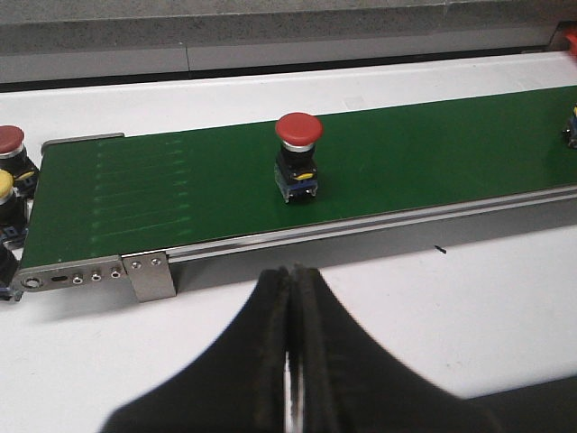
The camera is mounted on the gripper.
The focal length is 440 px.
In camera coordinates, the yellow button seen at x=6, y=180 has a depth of 16 inches.
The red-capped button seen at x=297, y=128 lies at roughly 14 inches from the camera.
